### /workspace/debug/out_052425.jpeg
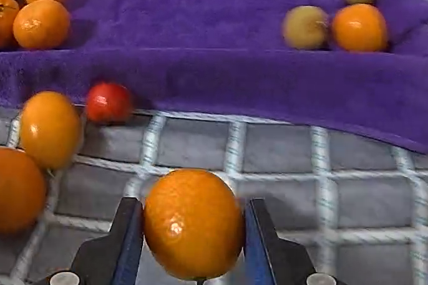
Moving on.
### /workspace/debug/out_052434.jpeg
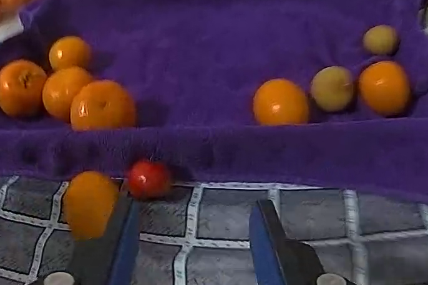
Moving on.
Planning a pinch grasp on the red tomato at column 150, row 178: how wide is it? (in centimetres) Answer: 2.5 cm
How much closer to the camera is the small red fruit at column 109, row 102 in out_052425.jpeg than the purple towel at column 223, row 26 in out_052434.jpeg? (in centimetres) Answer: 13.4 cm
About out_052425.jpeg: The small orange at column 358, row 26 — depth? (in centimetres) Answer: 20.4 cm
